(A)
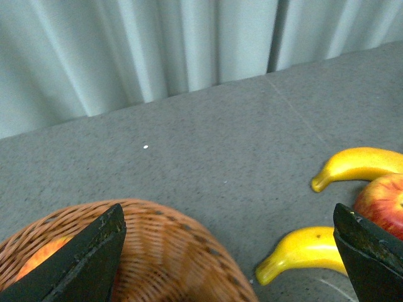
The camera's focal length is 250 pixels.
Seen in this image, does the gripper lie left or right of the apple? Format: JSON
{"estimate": "right"}
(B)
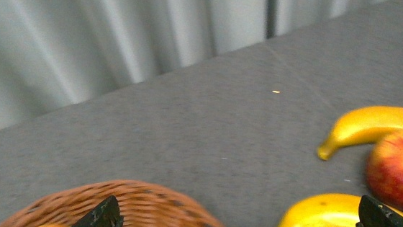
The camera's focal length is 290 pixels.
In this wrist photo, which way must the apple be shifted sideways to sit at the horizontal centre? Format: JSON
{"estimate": "left"}
